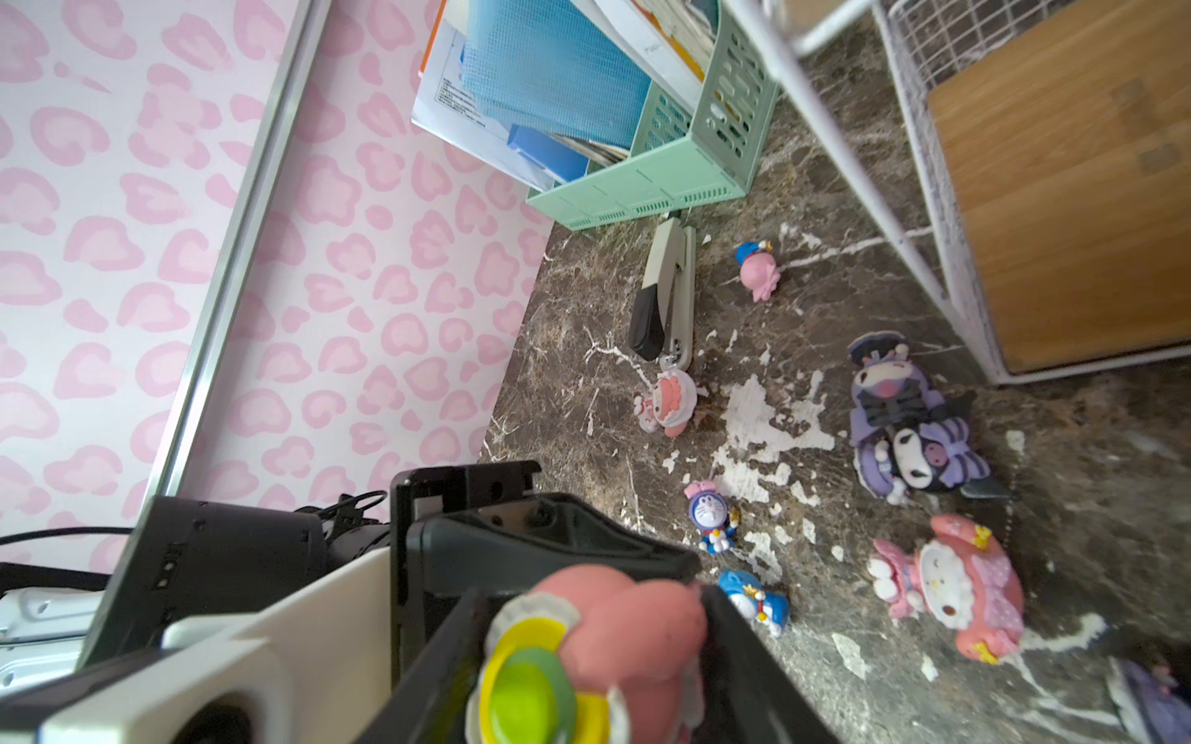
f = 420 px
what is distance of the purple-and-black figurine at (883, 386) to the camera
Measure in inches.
About 9.6 inches.
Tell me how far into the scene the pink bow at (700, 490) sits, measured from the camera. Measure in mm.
About 337 millimetres.
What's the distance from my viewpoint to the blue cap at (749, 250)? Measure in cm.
About 35.7 centimetres.
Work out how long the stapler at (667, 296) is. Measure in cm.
About 14.6 centimetres.
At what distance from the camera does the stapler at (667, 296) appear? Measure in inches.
About 16.0 inches.
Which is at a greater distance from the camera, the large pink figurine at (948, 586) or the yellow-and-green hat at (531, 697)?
The large pink figurine.
